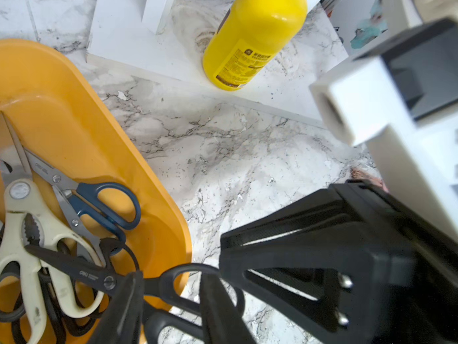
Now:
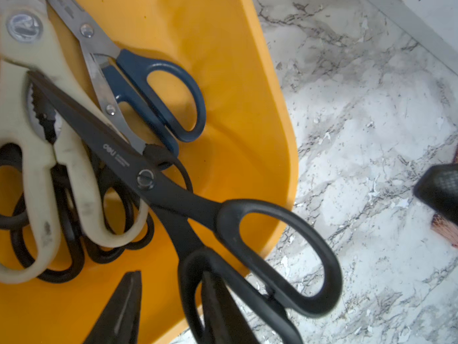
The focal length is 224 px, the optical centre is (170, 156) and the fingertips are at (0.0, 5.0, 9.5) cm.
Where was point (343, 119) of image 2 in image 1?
[248, 182]
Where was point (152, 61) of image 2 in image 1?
[100, 184]
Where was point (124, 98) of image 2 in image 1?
[83, 211]
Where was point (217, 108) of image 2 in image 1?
[145, 204]
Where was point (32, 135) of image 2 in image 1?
[26, 254]
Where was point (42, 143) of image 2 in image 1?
[33, 257]
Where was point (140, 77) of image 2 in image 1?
[93, 197]
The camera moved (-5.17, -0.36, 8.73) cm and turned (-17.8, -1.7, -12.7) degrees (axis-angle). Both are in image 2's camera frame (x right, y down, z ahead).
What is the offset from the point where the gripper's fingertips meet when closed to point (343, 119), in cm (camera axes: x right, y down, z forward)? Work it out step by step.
Match in image 1: (248, 182)
Lens distortion: small
Without the rotation = (248, 182) rotated by (17.8, 1.7, 12.7) degrees = (256, 130)
Shift in x = 256 - 343 = -87 px
Pixels from centre = 256 - 170 = 86 px
Depth = (focal length × move right - pixels from centre × move ahead) / shift = (224 × (-5.17) - 86 × 8.73) / (-87) = (-1158.08 - 750.78) / (-87) = -1908.86 / (-87) = 21.9 cm
Right of the camera = (x - centre x) × depth / focal length = (343 - 170) × 21.9 / 224 = 16.9 cm
Down from the camera = (y - centre y) × depth / focal length = (119 - 156) × 21.9 / 224 = -3.6 cm
From the fingertips = (right, down, depth) - fingertips = (16.9, -3.6, 21.9) - (0.0, 5.0, 9.5) = (16.9, -8.6, 12.4) cm
Between the fingers? no
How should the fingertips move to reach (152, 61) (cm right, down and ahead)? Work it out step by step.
Match in image 1: (100, 184)
Lens distortion: small
Without the rotation = (100, 184) rotated by (17.8, 1.7, 12.7) degrees = (109, 99)
Shift in x = 109 - 152 = -43 px
Pixels from centre = 109 - 170 = -61 px
Depth = (focal length × move right - pixels from centre × move ahead) / shift = (224 × (-5.17) - (-61) × 8.73) / (-43) = (-1158.08 - (-532.53)) / (-43) = -625.55 / (-43) = 14.5 cm
Right of the camera ≈ -1.2 cm
Down from the camera ≈ -5.8 cm
From the fingertips = (right, down, depth) - fingertips = (-1.2, -5.8, 14.5) - (0.0, 5.0, 9.5) = (-1.2, -10.8, 5.0) cm
Between the fingers? no
